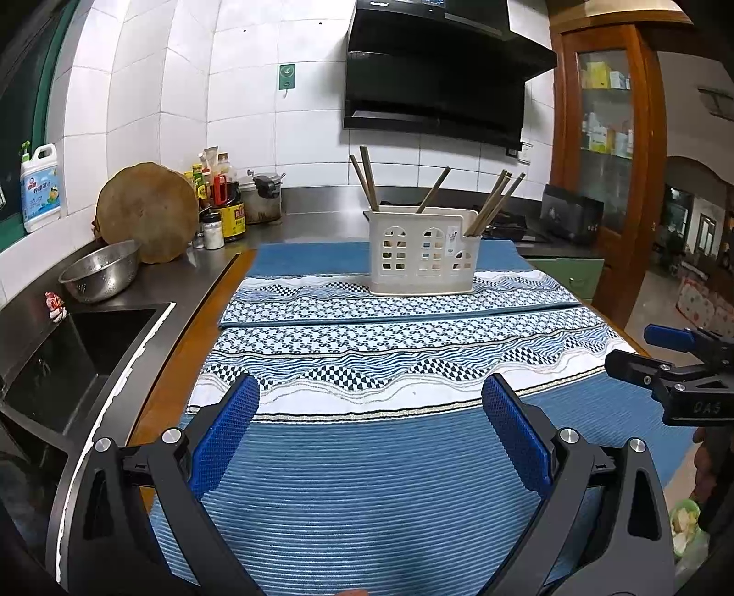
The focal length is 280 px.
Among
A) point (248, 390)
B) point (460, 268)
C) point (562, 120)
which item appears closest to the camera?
point (248, 390)

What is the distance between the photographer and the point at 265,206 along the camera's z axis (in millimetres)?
979

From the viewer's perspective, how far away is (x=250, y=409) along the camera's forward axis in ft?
0.335

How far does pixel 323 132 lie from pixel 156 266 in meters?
0.870

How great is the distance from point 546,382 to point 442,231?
27.6 cm

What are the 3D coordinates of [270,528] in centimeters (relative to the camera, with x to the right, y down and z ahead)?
(-7.6, 17.8, 15.3)

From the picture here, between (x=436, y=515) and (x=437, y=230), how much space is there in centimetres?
38.8

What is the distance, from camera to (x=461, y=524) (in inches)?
6.30

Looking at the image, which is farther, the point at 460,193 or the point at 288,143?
the point at 460,193

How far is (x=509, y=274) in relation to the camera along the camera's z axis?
1.909 ft

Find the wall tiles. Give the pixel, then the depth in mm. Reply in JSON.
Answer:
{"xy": [238, 92], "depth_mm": 909}

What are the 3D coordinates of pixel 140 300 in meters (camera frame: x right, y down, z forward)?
(-0.512, 0.010, 0.476)

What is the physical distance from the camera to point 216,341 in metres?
0.357

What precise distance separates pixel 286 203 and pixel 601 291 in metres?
1.577

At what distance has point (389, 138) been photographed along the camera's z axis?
3.732 ft

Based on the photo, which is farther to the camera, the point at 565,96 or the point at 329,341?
the point at 565,96

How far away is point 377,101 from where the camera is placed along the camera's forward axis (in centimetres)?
98.3

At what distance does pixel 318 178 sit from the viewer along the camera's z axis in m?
1.175
